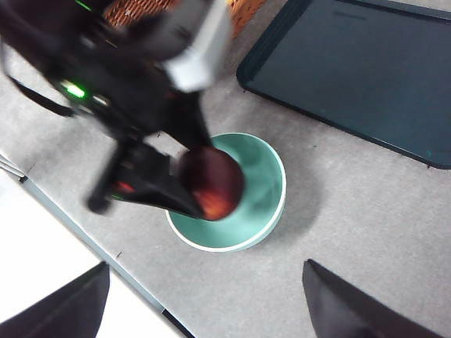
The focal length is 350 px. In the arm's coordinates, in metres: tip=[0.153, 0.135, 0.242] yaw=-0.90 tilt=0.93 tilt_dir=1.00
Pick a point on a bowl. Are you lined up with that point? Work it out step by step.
Bowl: pixel (259, 212)
Going straight down, the gripper lands at: (309, 335)
Error right in the picture ≈ -0.031 m
Error up in the picture ≈ 0.111 m
Picture right, in the arm's axes = (cos(yaw), sin(yaw)) = (cos(-0.90), sin(-0.90)) = (0.622, -0.783)
Picture up, in the arm's axes = (-sin(yaw), cos(yaw)) = (0.783, 0.622)
Move = error right × picture right + error up × picture up = -0.031 × (0.622, -0.783) + 0.111 × (0.783, 0.622) = (0.068, 0.093) m
Target = tip + move = (0.153, 0.135) + (0.068, 0.093) = (0.221, 0.228) m
Distance to move = √(0.068² + 0.093²) = 0.115 m
Lined up (within 0.02 m)? 0.115 ≥ 0.02, so no
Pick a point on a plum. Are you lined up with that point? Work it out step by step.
Plum: pixel (212, 181)
Going straight down, the gripper lands at: (309, 335)
Error right in the picture ≈ -0.041 m
Error up in the picture ≈ 0.098 m
Picture right, in the arm's axes = (cos(yaw), sin(yaw)) = (cos(-0.90), sin(-0.90)) = (0.622, -0.783)
Picture up, in the arm's axes = (-sin(yaw), cos(yaw)) = (0.783, 0.622)
Move = error right × picture right + error up × picture up = -0.041 × (0.622, -0.783) + 0.098 × (0.783, 0.622) = (0.051, 0.093) m
Target = tip + move = (0.153, 0.135) + (0.051, 0.093) = (0.204, 0.228) m
Distance to move = √(0.051² + 0.093²) = 0.106 m
Lined up (within 0.02 m)? 0.106 ≥ 0.02, so no
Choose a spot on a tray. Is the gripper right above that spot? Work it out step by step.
Tray: pixel (356, 70)
Going straight down, the gripper lands at: (309, 335)
Error right in the picture ≈ 0.085 m
Error up in the picture ≈ 0.259 m
Picture right, in the arm's axes = (cos(yaw), sin(yaw)) = (cos(-0.90), sin(-0.90)) = (0.622, -0.783)
Picture up, in the arm's axes = (-sin(yaw), cos(yaw)) = (0.783, 0.622)
Move = error right × picture right + error up × picture up = 0.085 × (0.622, -0.783) + 0.259 × (0.783, 0.622) = (0.256, 0.095) m
Target = tip + move = (0.153, 0.135) + (0.256, 0.095) = (0.409, 0.230) m
Distance to move = √(0.256² + 0.095²) = 0.273 m
Lined up (within 0.02 m)? 0.273 ≥ 0.02, so no
